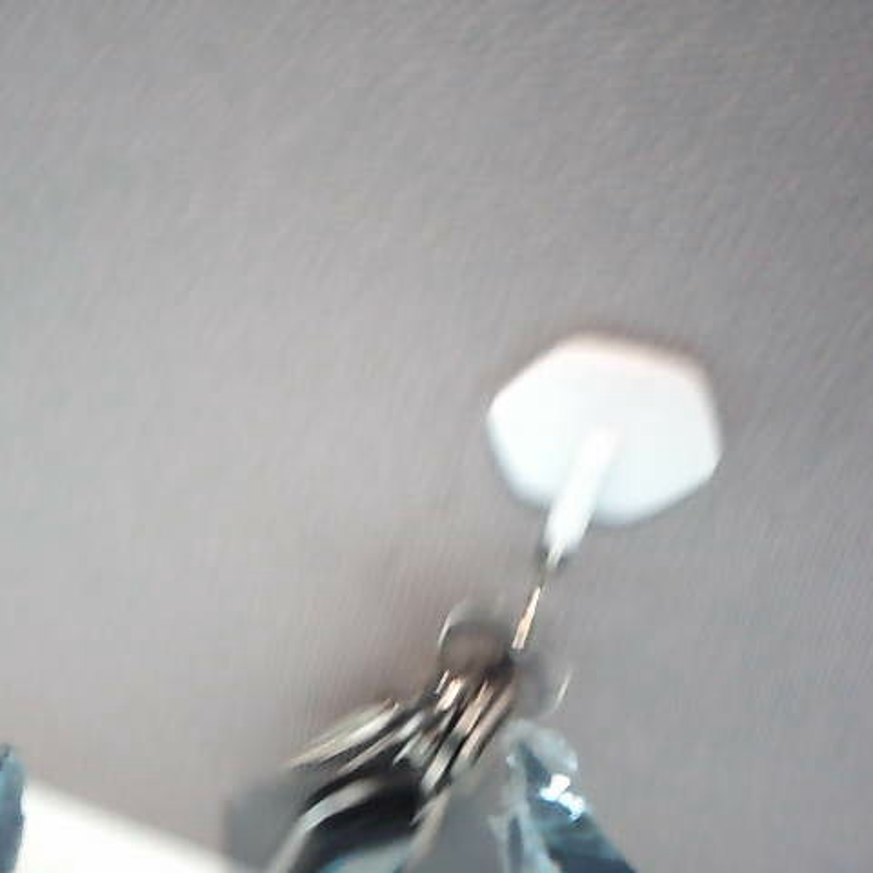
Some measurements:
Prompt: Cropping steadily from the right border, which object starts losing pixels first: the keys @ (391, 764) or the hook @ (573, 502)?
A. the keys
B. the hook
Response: B

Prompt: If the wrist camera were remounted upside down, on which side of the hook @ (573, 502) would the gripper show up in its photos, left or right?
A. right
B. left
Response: A

